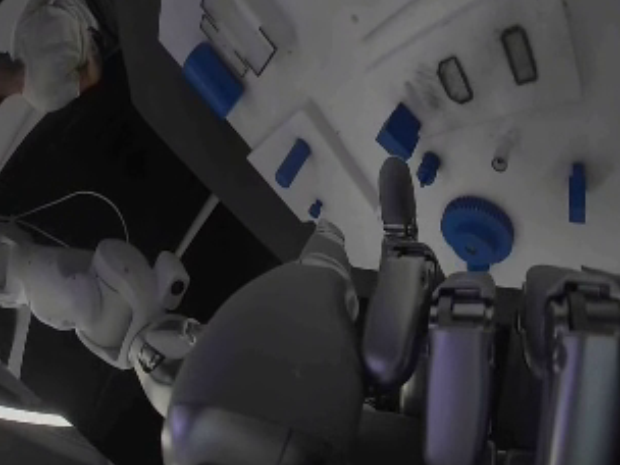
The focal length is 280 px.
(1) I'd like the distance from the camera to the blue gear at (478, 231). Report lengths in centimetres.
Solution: 20.0 centimetres.
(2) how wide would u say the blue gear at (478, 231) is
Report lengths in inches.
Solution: 1.9 inches.
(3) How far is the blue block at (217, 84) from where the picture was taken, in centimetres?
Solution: 22.8 centimetres.
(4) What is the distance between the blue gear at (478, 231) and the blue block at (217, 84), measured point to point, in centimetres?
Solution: 25.1 centimetres.
